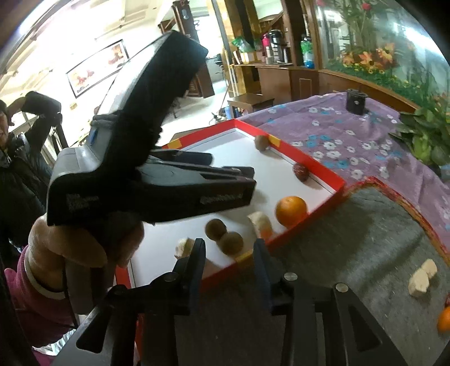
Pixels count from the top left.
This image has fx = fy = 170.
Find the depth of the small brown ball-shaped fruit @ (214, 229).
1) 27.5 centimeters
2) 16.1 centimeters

2

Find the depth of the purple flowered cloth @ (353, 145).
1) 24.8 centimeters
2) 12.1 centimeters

1

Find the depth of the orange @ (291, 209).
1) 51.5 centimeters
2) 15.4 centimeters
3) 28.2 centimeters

2

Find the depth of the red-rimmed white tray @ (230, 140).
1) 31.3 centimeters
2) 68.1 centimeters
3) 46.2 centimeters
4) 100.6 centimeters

1

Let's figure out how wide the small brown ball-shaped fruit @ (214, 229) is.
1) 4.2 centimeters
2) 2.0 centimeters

2

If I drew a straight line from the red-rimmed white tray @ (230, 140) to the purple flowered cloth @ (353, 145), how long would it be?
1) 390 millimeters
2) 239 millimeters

2

